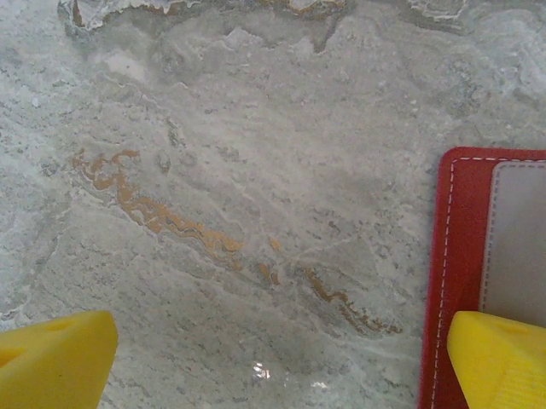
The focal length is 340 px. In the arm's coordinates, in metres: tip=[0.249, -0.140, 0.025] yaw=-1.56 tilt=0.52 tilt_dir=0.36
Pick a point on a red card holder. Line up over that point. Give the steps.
Red card holder: at (467, 168)
Going straight down, the gripper lands at: (289, 317)
Offset right in the picture ≈ 0.051 m
Offset up in the picture ≈ 0.045 m
Picture right, in the arm's axes = (cos(yaw), sin(yaw)) = (cos(-1.56), sin(-1.56)) = (0.011, -1.000)
Picture up, in the arm's axes = (-sin(yaw), cos(yaw)) = (1.000, 0.011)
Move = offset right * picture right + offset up * picture up = 0.051 * (0.011, -1.000) + 0.045 * (1.000, 0.011) = (0.046, -0.051) m
New position = tip + move = (0.249, -0.140) + (0.046, -0.051) = (0.295, -0.191) m
Distance to move = sqrt(0.046^2 + (-0.051)^2) = 0.069 m
Lined up before the move (within 0.02 m)? 0.069 >= 0.02, so no
